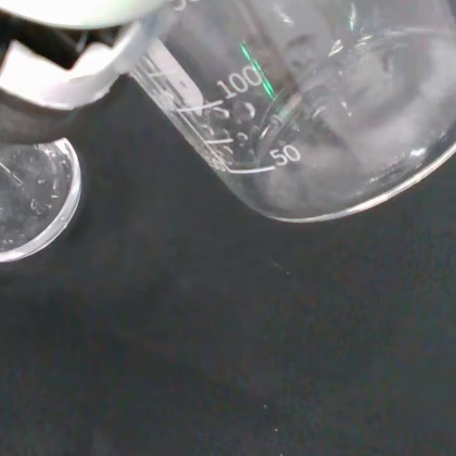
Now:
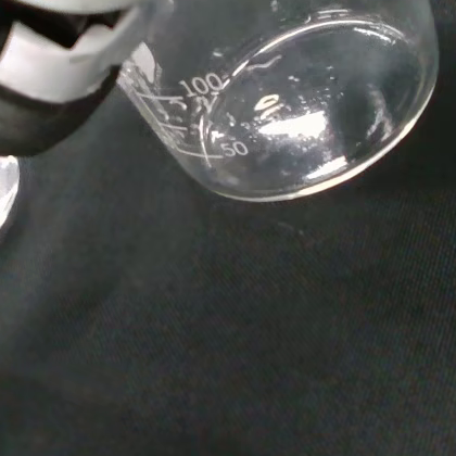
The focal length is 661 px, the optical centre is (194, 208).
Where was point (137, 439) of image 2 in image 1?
[191, 381]
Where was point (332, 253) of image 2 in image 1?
[304, 290]
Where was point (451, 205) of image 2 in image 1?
[369, 276]
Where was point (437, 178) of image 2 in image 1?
[364, 257]
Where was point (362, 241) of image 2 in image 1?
[320, 287]
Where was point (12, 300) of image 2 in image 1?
[93, 277]
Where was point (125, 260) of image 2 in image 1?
[173, 265]
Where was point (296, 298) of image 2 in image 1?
[282, 314]
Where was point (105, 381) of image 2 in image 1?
[168, 344]
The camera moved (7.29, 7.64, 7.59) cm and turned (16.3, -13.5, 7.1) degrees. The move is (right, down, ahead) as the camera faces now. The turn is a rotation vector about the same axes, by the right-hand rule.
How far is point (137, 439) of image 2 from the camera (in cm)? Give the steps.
Same point in image 1: (191, 381)
Lens distortion: small
Without the rotation = (191, 381) rotated by (-16.3, 13.5, -7.1) degrees = (399, 603)
Disparity in x = 399 - 137 = 262 px
Pixels from centre = 399 - 194 = 205 px
Depth = (focal length · move right - pixels from centre · move ahead) / disparity = (661 · 7.29 - 205 · 7.59) / 262 = (4818.69 - 1555.95) / 262 = 3262.74 / 262 = 12.5 cm
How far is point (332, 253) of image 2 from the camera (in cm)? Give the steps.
Same point in image 1: (304, 290)
Lens distortion: small
Without the rotation = (304, 290) rotated by (-16.3, 13.5, -7.1) degrees = (515, 481)
Disparity in y = 481 - 253 = 228 px
Pixels from centre = 481 - 208 = 273 px
Depth = (focal length · move down - pixels from centre · move ahead) / disparity = (661 · 7.64 - 273 · 7.59) / 228 = (5050.04 - 2072.07) / 228 = 2977.97 / 228 = 13.1 cm
